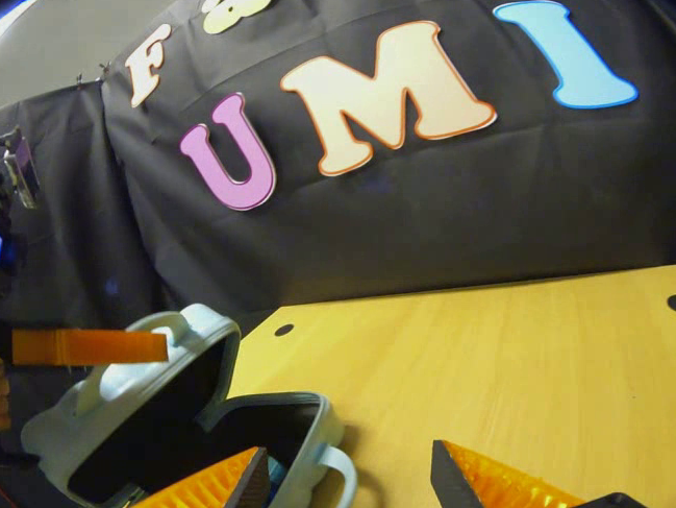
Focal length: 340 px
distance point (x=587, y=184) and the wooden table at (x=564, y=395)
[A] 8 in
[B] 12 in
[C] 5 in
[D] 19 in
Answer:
D
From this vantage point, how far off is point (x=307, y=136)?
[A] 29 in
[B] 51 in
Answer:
A
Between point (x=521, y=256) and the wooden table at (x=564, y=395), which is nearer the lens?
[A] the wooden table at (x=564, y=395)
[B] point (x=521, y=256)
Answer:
A
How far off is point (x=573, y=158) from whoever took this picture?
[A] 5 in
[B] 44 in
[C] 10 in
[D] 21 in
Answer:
D
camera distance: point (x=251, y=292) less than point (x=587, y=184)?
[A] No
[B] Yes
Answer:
A
